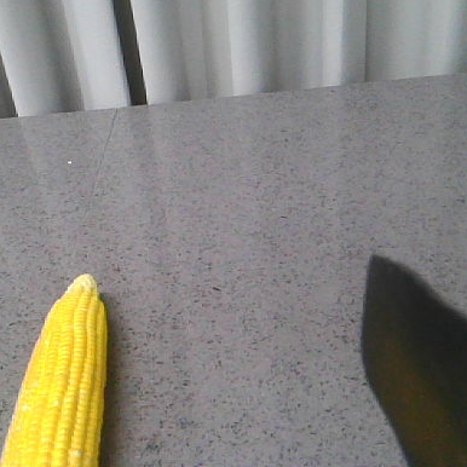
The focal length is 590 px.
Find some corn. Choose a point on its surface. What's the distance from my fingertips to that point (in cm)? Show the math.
Where the fingertips would meet: at (184, 326), depth ≈ 11.7 cm
Corn: at (58, 411), depth ≈ 32.0 cm
Forward = object depth − fingertip depth = 32.0 − 11.7 = 20.3 cm
Right of the fingertips ≈ -6.2 cm
Down from the fingertips ≈ 10.1 cm
Distance = √(forward² + right² + down²) = √(20.3² + (-6.2)² + 10.1²) = 23.5 cm
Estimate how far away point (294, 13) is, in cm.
72.5
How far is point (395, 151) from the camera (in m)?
0.592
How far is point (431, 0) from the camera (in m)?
0.702
